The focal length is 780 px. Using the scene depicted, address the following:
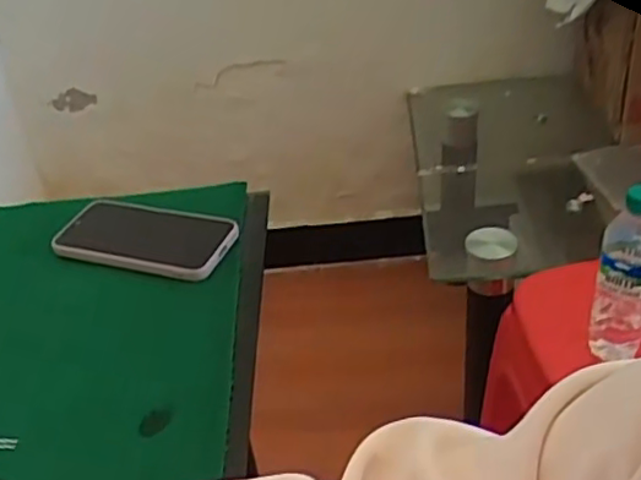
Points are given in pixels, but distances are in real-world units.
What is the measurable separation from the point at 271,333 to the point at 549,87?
2.283ft

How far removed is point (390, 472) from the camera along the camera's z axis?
0.400 m

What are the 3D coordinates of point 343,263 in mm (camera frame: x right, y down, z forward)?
(53, 55, 1793)

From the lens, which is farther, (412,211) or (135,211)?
(412,211)

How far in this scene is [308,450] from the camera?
142.3 centimetres

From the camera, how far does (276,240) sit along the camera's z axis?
67.99 inches

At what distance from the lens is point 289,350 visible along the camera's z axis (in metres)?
1.515

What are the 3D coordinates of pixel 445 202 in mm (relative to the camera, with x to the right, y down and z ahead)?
(262, -78, 1639)

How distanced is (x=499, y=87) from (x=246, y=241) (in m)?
0.901

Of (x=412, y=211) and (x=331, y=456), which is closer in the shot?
(x=331, y=456)

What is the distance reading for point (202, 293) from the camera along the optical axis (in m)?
0.654

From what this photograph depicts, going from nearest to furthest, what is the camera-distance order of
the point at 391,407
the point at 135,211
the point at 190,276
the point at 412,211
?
the point at 190,276 → the point at 135,211 → the point at 391,407 → the point at 412,211

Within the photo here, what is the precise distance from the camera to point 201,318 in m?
0.663

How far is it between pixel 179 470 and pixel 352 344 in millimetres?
1065

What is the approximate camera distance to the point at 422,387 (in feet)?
5.021

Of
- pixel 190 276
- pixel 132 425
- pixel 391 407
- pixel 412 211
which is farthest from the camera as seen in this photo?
pixel 412 211

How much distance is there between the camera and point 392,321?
1.607m

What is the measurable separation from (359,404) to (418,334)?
0.189 meters

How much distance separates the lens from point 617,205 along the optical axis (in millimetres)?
1201

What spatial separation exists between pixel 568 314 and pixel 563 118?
0.523m

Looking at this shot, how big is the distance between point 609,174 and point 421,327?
508mm

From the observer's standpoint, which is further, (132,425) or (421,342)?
(421,342)

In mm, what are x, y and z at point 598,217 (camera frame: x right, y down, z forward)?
(424, -35, 1193)
